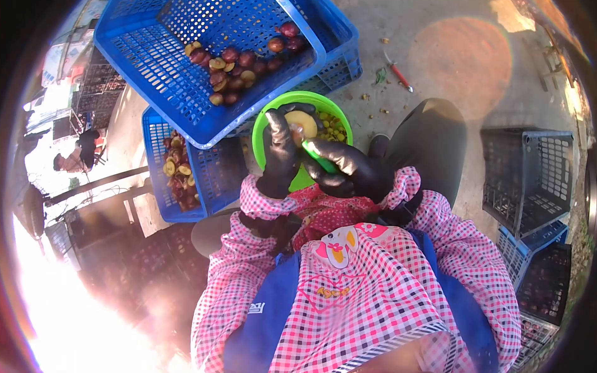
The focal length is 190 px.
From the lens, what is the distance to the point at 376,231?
9.48 inches

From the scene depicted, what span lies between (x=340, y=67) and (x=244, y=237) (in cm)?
49.1

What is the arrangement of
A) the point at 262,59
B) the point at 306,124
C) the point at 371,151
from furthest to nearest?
the point at 371,151
the point at 262,59
the point at 306,124

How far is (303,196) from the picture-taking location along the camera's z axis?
482mm

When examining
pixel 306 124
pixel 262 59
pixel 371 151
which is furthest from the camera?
pixel 371 151

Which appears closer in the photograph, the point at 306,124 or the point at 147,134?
the point at 306,124

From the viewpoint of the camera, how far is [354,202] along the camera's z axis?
0.40 metres

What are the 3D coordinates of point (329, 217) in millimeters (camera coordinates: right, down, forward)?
(59, 59, 365)

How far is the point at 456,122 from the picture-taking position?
0.764ft

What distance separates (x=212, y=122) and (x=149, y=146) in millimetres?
514

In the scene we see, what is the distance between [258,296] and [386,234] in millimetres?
189

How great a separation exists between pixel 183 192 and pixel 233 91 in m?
0.52

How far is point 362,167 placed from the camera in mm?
262

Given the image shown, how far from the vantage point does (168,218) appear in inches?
29.52

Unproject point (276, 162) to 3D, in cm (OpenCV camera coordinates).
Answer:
(-3.2, -3.6, 28.1)

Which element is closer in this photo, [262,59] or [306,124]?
[306,124]

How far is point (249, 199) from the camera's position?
0.30 metres

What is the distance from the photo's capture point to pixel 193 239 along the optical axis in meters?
0.47

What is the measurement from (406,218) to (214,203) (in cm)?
66.0

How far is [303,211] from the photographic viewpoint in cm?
53.7

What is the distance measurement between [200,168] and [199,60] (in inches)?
14.74

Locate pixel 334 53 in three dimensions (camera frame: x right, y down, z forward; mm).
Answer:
(78, -302, 355)
